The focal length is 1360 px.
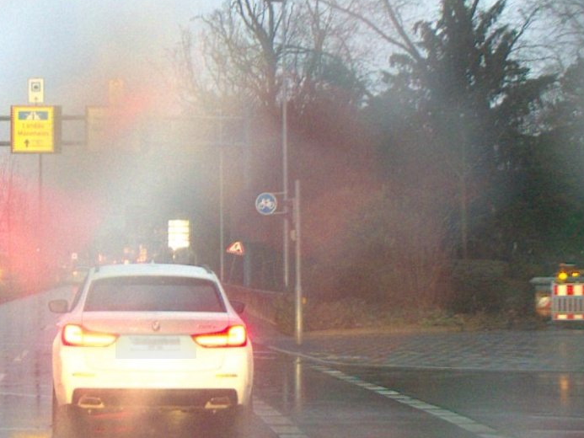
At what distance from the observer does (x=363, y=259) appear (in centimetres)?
3533

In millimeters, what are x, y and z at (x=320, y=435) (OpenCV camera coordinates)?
(237, 1728, 11416)

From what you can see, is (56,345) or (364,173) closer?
(56,345)

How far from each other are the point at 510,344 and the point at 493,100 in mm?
11709

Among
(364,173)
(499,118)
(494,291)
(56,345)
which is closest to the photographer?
(56,345)

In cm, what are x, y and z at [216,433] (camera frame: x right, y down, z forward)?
(-63, 170, 1131)

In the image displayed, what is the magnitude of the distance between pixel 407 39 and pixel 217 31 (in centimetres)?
792

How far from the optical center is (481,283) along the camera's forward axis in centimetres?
3505

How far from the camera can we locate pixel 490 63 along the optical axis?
45778 mm

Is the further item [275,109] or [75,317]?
[275,109]

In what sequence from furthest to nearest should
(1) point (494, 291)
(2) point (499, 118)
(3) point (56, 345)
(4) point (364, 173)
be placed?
(2) point (499, 118) → (4) point (364, 173) → (1) point (494, 291) → (3) point (56, 345)

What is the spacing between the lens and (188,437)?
11317 mm

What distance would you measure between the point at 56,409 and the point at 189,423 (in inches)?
43.6

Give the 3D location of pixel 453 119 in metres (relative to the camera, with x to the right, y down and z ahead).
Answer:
(5.17, -3.07, 44.84)

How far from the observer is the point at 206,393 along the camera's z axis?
1135 cm

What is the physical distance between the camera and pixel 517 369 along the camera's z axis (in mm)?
36888

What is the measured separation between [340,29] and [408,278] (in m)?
14.0

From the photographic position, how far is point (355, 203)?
118 ft

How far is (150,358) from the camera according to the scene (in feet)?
37.2

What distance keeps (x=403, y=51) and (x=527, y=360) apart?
14153 mm

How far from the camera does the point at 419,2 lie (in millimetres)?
52839

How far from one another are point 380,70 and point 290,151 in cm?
509

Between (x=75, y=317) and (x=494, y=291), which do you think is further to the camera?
(x=494, y=291)
